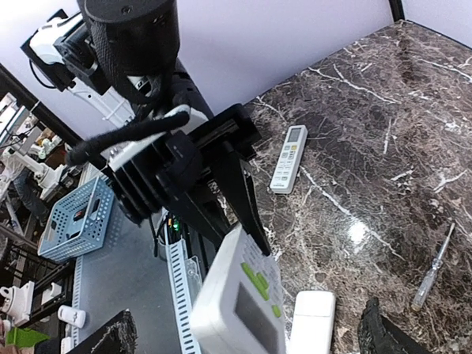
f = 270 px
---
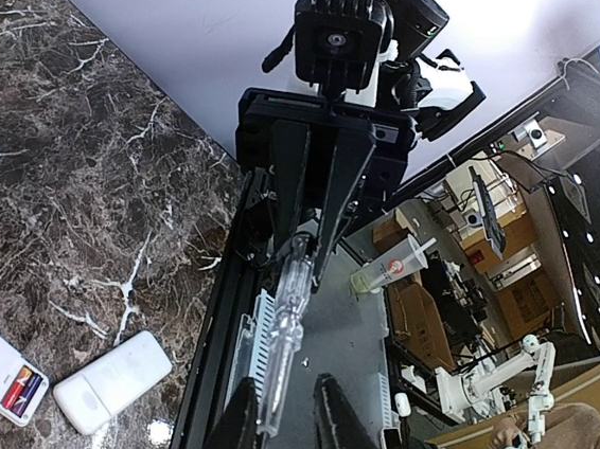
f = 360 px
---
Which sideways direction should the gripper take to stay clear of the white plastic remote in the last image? right
